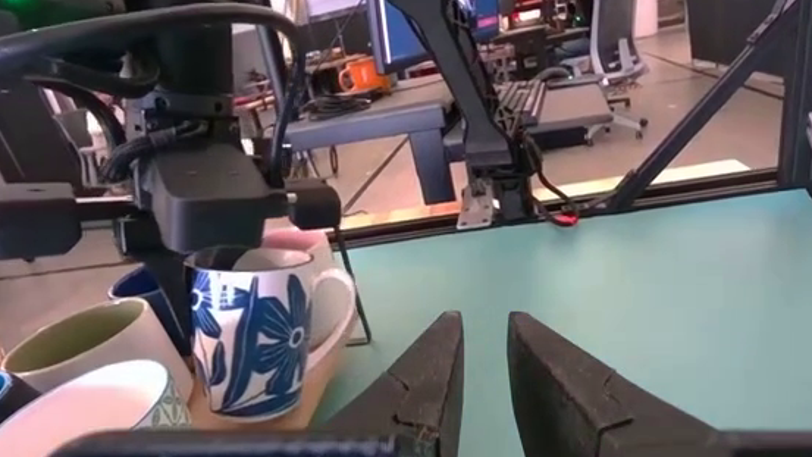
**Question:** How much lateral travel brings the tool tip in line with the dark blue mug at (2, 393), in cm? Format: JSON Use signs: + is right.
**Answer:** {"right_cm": -24.9}

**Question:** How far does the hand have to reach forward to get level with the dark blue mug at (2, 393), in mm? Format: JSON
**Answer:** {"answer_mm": 116}

